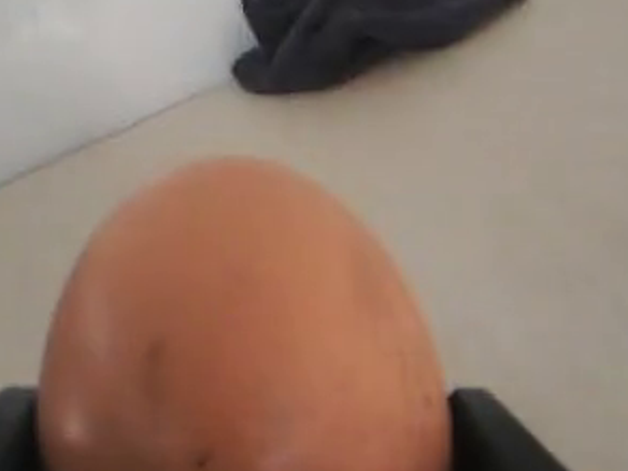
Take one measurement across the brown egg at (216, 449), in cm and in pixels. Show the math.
True span ≈ 3.9 cm
Opposite edges: (44, 449), (448, 449)
Span in pixels = 448 - 44 = 404 px
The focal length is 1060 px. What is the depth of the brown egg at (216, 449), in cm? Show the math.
Depth = focal length * true span / span in pixels = 1060 * 3.9 / 404 = 10.2 cm
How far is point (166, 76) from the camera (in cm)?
79.8
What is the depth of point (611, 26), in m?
0.68
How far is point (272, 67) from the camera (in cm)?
75.6
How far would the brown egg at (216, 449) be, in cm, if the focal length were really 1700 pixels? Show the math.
Depth = focal length * true span / span in pixels = 1700 * 3.9 / 404 = 16.4 cm
